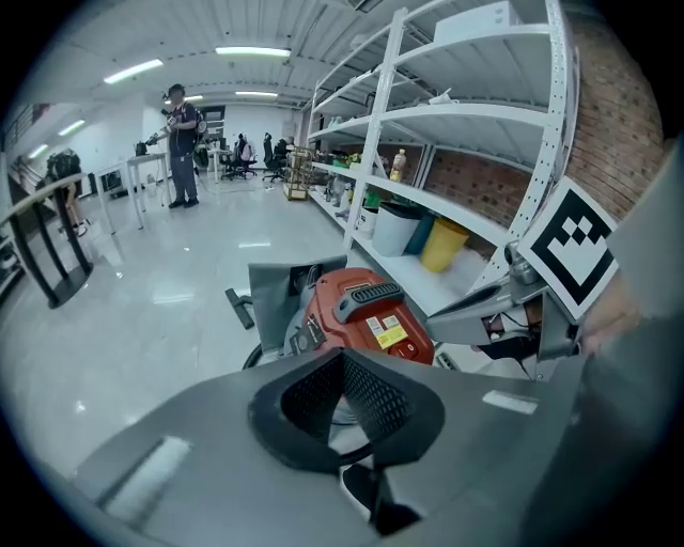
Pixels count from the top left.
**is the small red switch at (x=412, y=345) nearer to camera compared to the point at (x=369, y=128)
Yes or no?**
Yes

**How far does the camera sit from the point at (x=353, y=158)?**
Roughly 151.4 cm from the viewpoint.

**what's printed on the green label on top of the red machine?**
The label on the red machine is yellow and white, not green, and its print is too small to read.

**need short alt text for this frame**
Gripper view of a workshop with white shelving

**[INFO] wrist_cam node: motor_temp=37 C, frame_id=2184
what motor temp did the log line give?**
37 C

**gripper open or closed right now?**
Open, with a gap between the fingers

